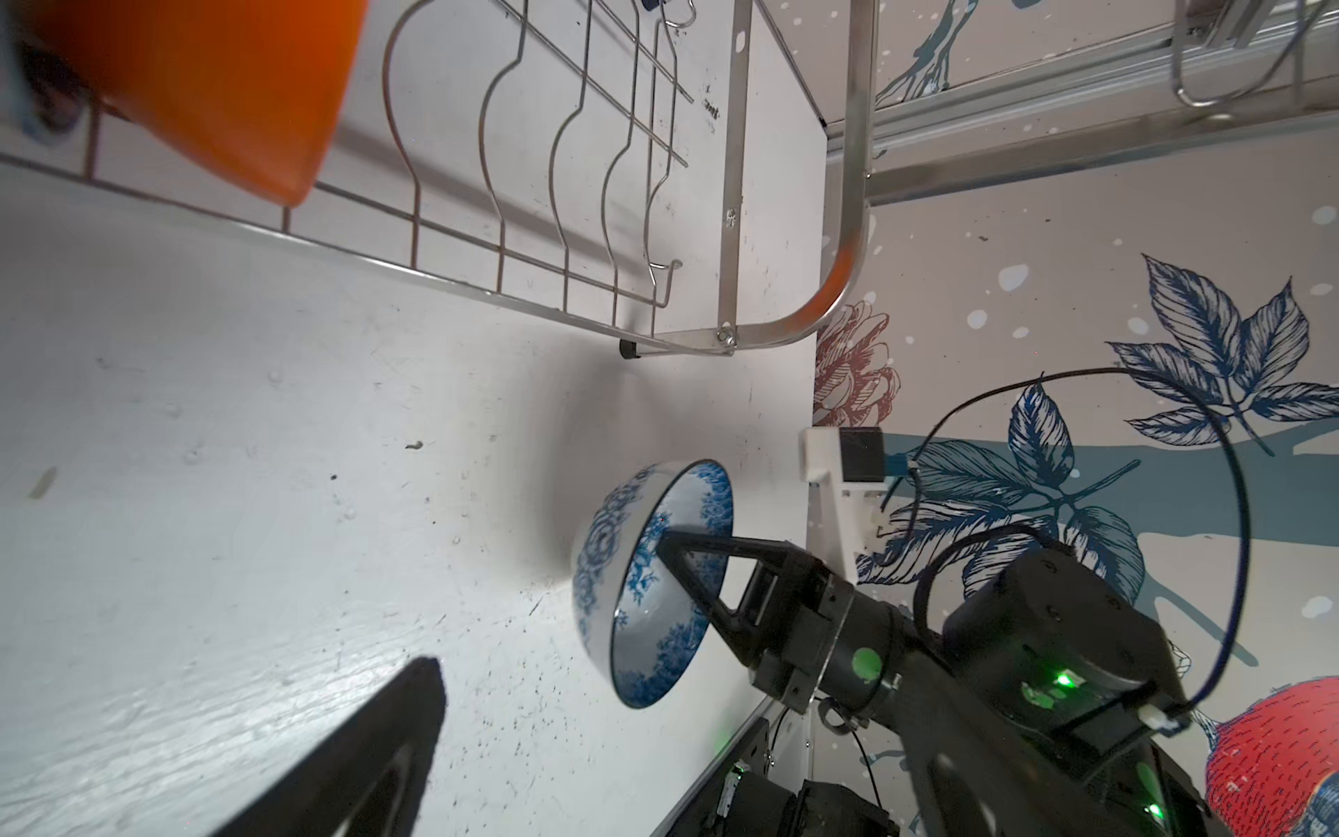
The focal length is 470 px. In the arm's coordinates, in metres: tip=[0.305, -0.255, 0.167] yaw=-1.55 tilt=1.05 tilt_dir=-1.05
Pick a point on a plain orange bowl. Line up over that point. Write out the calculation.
Plain orange bowl: at (209, 86)
Where the gripper would land: (316, 546)
Gap right in the image ≈ -0.055 m
Gap up in the image ≈ 0.093 m
Image right, in the arm's axes = (cos(yaw), sin(yaw)) = (cos(-1.55), sin(-1.55)) = (0.021, -1.000)
Image up, in the arm's axes = (-sin(yaw), cos(yaw)) = (1.000, 0.021)
Move = gap right × image right + gap up × image up = -0.055 × (0.021, -1.000) + 0.093 × (1.000, 0.021) = (0.092, 0.057) m
New position = tip + move = (0.305, -0.255) + (0.092, 0.057) = (0.397, -0.198) m
Distance to move = √(0.092² + 0.057²) = 0.108 m
Lined up before the move (within 0.02 m)? 0.108 ≥ 0.02, so no
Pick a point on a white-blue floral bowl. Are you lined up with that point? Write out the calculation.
White-blue floral bowl: at (651, 579)
Where the gripper would land: (316, 546)
Gap right in the image ≈ 0.159 m
Gap up in the image ≈ -0.053 m
Image right, in the arm's axes = (cos(yaw), sin(yaw)) = (cos(-1.55), sin(-1.55)) = (0.021, -1.000)
Image up, in the arm's axes = (-sin(yaw), cos(yaw)) = (1.000, 0.021)
Move = gap right × image right + gap up × image up = 0.159 × (0.021, -1.000) + (-0.053) × (1.000, 0.021) = (-0.050, -0.160) m
New position = tip + move = (0.305, -0.255) + (-0.050, -0.160) = (0.255, -0.415) m
Distance to move = √((-0.050)² + (-0.160)²) = 0.168 m
Lined up (within 0.02 m)? 0.168 ≥ 0.02, so no
